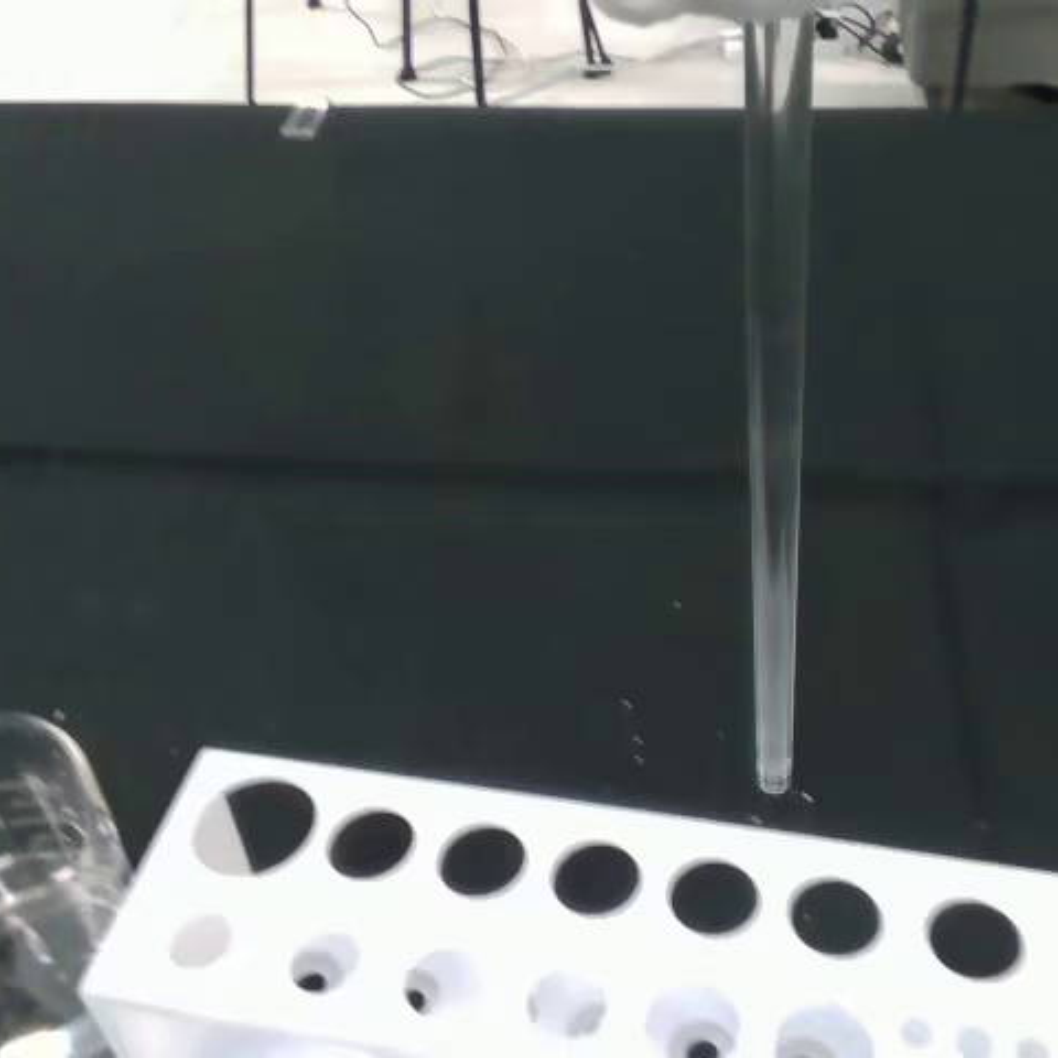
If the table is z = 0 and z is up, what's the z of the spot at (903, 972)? It's 89mm up.
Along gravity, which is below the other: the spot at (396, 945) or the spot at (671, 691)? The spot at (671, 691) is lower.
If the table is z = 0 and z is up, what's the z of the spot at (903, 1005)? Its height is 89mm.
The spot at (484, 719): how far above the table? It's 0mm up.
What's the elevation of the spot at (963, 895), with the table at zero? It's 90mm up.
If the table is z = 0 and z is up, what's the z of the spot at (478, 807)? Its height is 88mm.
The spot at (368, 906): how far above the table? It's 89mm up.
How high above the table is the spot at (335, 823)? It's 89mm up.
